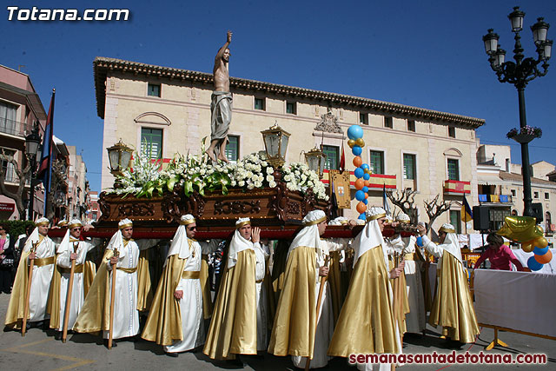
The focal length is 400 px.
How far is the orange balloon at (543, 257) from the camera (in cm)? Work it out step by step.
Edge pixels: (536, 260), (552, 253)
True span: about 30.2 cm
Span in pixels = sqrt((552 - 536)^2 + (260 - 253)^2) = 17 px
Depth = focal length * true span / span in pixels = 400 * 30.2 / 17 = 710.6 cm
